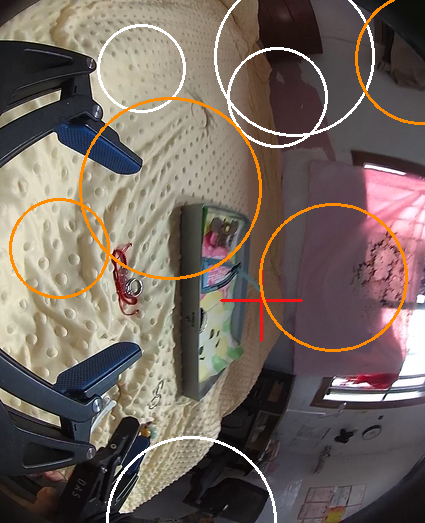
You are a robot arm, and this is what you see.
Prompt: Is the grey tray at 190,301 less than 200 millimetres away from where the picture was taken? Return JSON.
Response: {"value": false}

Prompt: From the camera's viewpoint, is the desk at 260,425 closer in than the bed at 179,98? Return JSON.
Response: {"value": false}

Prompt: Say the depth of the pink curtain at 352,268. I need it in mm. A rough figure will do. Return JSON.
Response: {"value_mm": 890}

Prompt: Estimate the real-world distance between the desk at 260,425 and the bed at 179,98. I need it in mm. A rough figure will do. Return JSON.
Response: {"value_mm": 1539}

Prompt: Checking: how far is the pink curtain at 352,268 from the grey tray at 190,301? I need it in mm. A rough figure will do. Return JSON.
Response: {"value_mm": 1078}

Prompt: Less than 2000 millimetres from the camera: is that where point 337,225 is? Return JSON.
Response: {"value": true}

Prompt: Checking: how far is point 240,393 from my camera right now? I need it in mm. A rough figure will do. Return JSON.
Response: {"value_mm": 626}

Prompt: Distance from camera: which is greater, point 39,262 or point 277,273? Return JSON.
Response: {"value": "point 277,273"}

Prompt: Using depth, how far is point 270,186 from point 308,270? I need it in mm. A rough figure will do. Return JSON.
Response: {"value_mm": 520}

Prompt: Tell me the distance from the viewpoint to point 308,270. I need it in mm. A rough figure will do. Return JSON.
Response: {"value_mm": 1029}

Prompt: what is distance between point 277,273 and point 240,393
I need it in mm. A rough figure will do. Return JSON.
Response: {"value_mm": 670}

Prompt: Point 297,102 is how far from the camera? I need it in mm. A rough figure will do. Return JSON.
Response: {"value_mm": 898}

